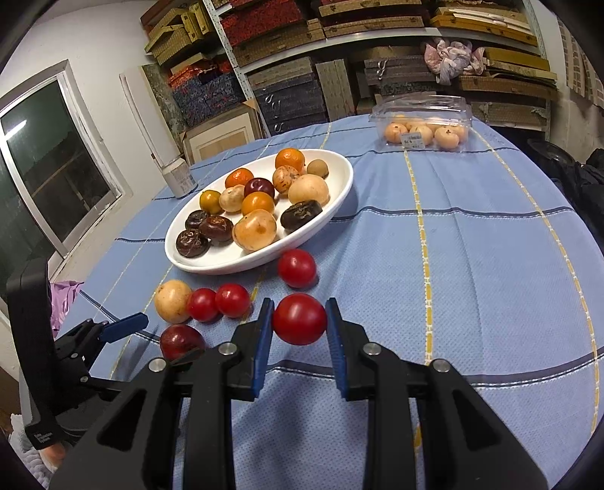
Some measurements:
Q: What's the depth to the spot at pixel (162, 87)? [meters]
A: 1.180 meters.
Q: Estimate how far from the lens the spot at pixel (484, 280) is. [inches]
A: 5.4 inches.
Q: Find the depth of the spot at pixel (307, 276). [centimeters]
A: 18.4 centimeters.
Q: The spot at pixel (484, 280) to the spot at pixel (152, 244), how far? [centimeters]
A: 48.0 centimeters.
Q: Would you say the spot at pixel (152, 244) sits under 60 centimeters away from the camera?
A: Yes.
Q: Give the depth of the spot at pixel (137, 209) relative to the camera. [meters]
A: 1.222 meters.
